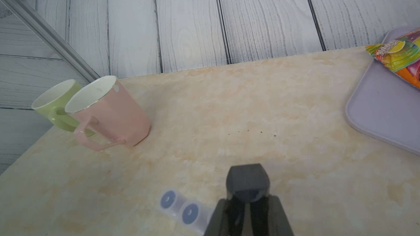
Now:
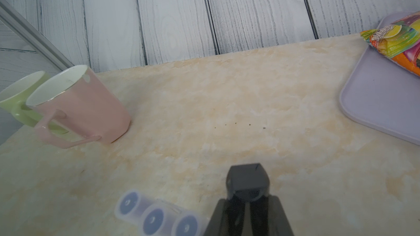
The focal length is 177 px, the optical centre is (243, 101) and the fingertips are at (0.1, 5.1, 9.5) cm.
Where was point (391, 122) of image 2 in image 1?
[393, 133]
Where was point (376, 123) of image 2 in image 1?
[379, 134]
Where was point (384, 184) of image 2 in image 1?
[386, 190]
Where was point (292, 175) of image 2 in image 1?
[301, 180]
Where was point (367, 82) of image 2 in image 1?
[372, 94]
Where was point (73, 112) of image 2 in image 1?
[104, 118]
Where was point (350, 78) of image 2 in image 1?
[355, 90]
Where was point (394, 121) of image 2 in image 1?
[397, 132]
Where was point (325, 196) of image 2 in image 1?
[332, 200]
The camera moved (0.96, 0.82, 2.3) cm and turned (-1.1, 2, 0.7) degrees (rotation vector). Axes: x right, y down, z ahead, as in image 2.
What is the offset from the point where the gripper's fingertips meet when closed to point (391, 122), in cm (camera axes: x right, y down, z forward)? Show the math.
In image 1: (393, 133)
Lens distortion: small
Without the rotation = (393, 133) rotated by (1.1, -2, -0.7) degrees = (383, 127)
Disparity in x = 383 - 391 = -8 px, too small to triangulate
Depth ≈ 19.8 cm
Right of the camera ≈ 16.5 cm
Down from the camera ≈ 2.1 cm
From the fingertips = (right, down, depth) - fingertips = (16.5, 2.1, 19.8) - (0.1, 5.1, 9.5) = (16.4, -3.0, 10.3) cm
Would closing now pinch that exact spot? no
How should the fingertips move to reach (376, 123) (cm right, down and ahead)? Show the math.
In image 1: (379, 134)
Lens distortion: small
Without the rotation = (379, 134) rotated by (1.1, -2, -0.7) degrees = (369, 128)
Disparity in x = 369 - 376 = -7 px, too small to triangulate
Depth ≈ 20.0 cm
Right of the camera ≈ 15.0 cm
Down from the camera ≈ 2.3 cm
From the fingertips = (right, down, depth) - fingertips = (15.0, 2.3, 20.0) - (0.1, 5.1, 9.5) = (14.9, -2.8, 10.5) cm
Would closing now pinch that exact spot? no
